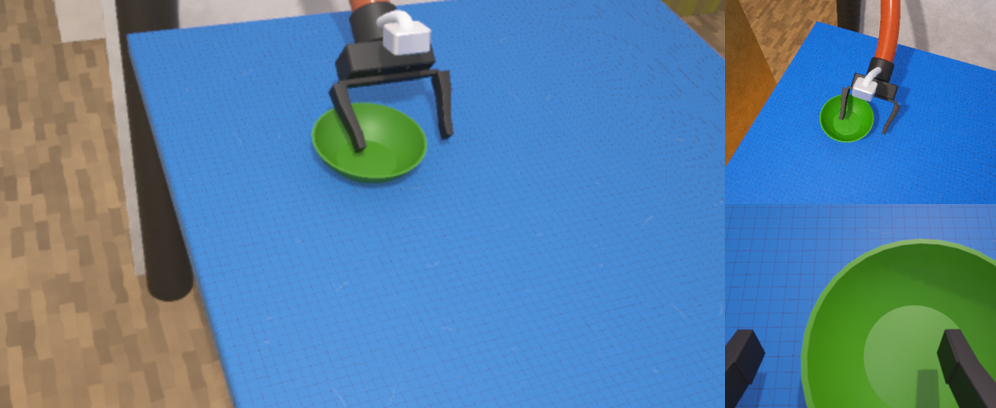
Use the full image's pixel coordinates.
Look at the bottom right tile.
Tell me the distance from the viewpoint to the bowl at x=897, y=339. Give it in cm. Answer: 13.4 cm
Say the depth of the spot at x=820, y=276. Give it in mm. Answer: 154 mm
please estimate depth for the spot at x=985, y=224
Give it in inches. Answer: 6.4 in
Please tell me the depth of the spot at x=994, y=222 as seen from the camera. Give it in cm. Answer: 16.3 cm
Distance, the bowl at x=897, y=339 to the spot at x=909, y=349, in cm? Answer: 0.9 cm
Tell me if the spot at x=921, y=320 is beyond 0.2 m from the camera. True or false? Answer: false
